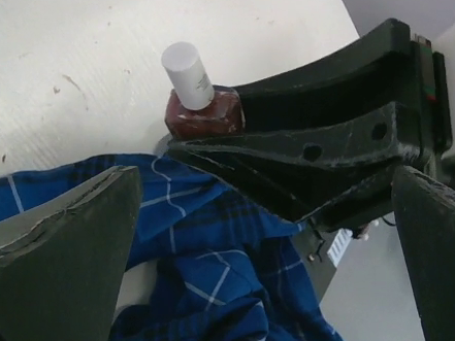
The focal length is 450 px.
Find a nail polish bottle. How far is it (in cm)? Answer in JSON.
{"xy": [203, 108], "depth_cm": 21.0}
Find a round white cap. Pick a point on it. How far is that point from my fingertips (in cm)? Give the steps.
Where the fingertips would meet: at (263, 176), depth: about 14.9 cm
Round white cap: at (182, 64), depth: about 18.4 cm
Ahead = object depth - fingertip depth = 18.4 - 14.9 = 3.5 cm
Right of the fingertips: about -3.4 cm
Down from the fingertips: about -4.2 cm
Straight-line distance = sqrt(ahead^2 + right^2 + down^2) = sqrt(3.5^2 + (-3.4)^2 + (-4.2)^2) = 6.4 cm
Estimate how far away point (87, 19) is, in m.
0.399
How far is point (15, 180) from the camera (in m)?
0.290
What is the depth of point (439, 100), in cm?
19.0
